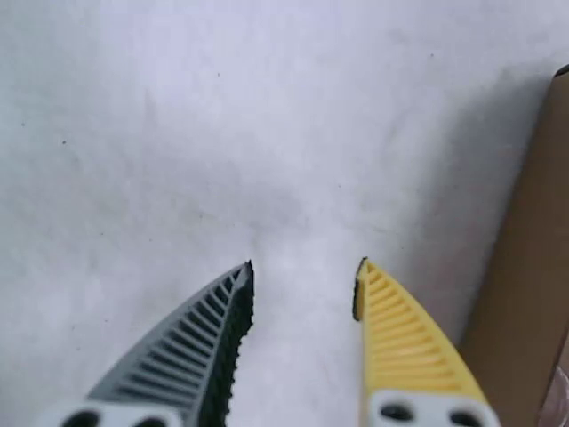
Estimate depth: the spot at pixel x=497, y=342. 131 mm
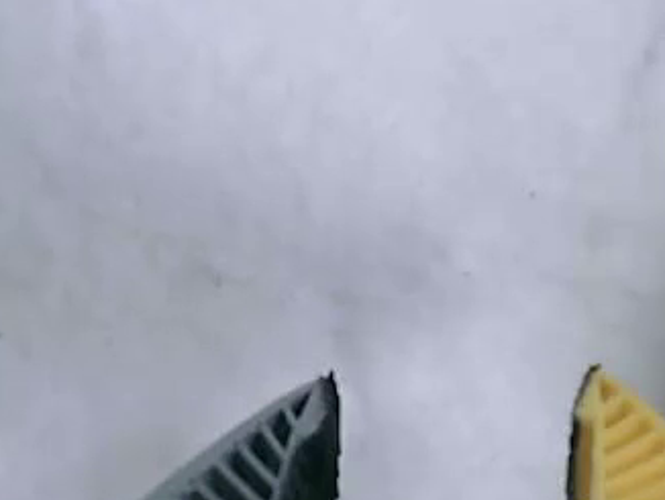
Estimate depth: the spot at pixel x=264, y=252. 155 mm
